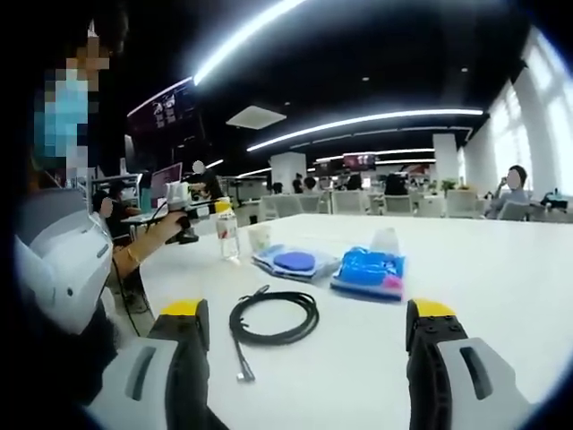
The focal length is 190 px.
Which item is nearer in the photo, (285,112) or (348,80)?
(348,80)

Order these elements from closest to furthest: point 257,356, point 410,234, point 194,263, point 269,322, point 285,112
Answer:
1. point 257,356
2. point 269,322
3. point 194,263
4. point 410,234
5. point 285,112

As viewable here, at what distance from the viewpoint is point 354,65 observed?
7.787 feet

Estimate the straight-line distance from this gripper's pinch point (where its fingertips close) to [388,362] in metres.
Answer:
0.130

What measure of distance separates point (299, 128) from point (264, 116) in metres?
1.131

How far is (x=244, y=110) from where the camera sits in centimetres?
342.2

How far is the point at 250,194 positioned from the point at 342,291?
5.279m

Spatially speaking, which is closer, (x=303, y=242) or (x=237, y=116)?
(x=303, y=242)

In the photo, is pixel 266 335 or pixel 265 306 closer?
pixel 266 335

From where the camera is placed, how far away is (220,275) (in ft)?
1.350

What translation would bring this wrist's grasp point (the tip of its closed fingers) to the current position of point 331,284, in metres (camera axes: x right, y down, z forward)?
(0.042, 0.071, 0.216)

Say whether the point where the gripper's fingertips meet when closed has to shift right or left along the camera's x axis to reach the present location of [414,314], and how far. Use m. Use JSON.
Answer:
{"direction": "right", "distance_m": 0.051}

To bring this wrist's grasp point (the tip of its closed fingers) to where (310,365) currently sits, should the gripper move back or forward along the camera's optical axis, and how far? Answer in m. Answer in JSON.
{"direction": "forward", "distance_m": 0.032}

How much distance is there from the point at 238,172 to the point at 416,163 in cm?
525.4

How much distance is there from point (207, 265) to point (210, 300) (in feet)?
0.667

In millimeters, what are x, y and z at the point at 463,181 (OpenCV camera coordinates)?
(4231, -973, 3628)

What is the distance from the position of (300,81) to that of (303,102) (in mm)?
808

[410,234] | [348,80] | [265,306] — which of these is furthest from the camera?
[348,80]

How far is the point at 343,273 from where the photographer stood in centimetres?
31.4

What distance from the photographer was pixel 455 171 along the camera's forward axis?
382.2 cm

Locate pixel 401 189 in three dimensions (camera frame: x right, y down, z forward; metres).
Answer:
(1.747, -0.511, 3.041)

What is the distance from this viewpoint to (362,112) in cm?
409.2

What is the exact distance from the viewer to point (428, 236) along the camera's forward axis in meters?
0.588

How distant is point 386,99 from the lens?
339.2 centimetres

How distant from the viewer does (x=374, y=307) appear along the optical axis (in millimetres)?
256

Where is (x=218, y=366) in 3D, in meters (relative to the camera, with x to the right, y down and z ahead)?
(-0.096, 0.168, 0.149)

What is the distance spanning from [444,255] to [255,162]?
553.0cm
